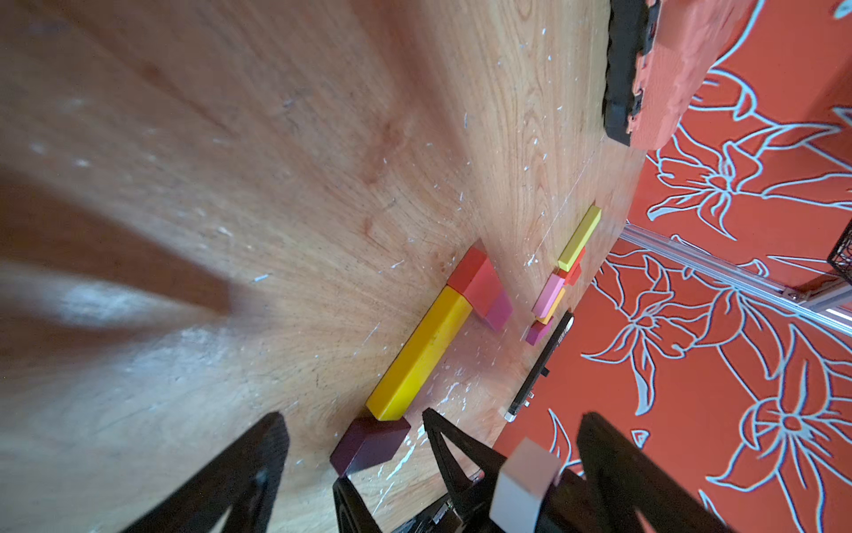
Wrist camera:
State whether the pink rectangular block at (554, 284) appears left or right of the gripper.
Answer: The answer is right.
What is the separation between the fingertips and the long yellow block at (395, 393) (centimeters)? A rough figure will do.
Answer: Something like 10 cm.
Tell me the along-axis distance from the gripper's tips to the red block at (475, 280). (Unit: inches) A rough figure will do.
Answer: Looks like 4 in.
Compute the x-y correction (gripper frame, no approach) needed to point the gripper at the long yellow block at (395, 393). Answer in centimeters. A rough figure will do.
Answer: To center the long yellow block at (395, 393) on the tool axis, the gripper moves 2 cm left and 7 cm down.
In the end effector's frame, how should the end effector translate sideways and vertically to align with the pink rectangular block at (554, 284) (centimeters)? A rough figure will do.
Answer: In the gripper frame, pointing the fingers straight at the pink rectangular block at (554, 284) calls for a shift of 17 cm right and 13 cm down.
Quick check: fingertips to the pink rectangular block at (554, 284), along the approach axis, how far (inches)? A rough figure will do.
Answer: The pink rectangular block at (554, 284) is 11 in ahead.
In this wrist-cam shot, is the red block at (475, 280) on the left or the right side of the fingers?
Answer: Going by the photo, right.
